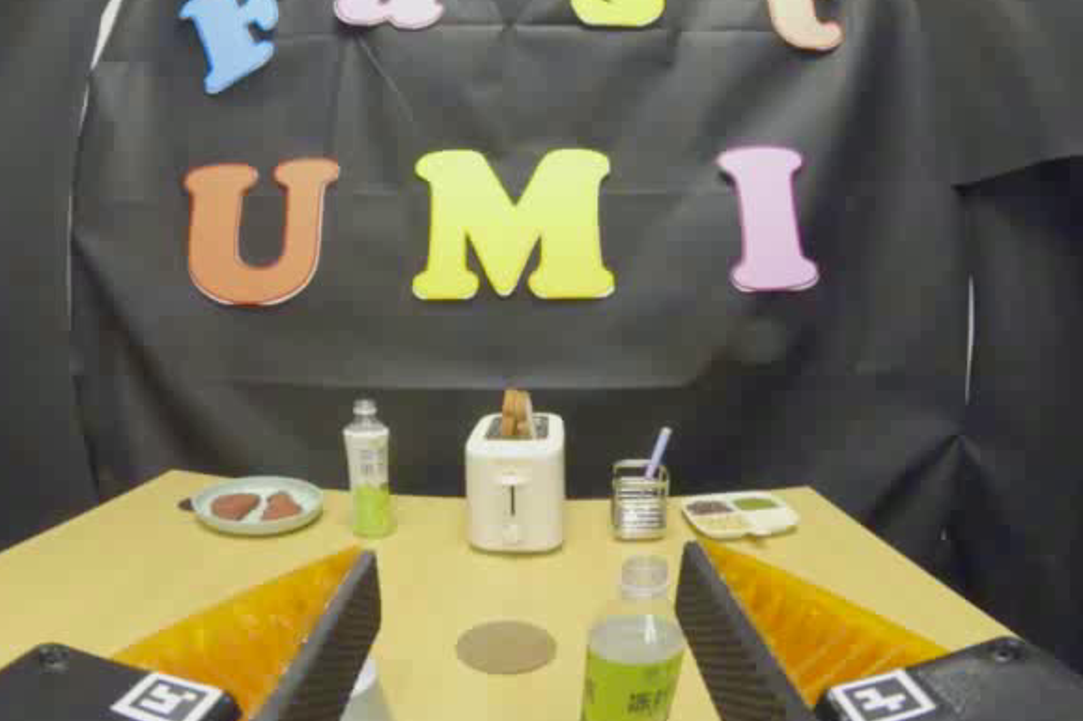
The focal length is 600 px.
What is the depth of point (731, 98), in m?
1.01
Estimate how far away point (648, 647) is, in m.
0.28
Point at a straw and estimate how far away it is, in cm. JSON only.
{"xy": [660, 447], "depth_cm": 81.9}
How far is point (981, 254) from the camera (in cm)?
90.1
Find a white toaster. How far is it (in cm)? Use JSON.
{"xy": [516, 479], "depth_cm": 69.3}
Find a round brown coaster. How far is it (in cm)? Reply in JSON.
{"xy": [506, 647], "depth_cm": 46.9}
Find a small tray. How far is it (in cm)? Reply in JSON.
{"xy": [740, 514], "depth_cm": 76.5}
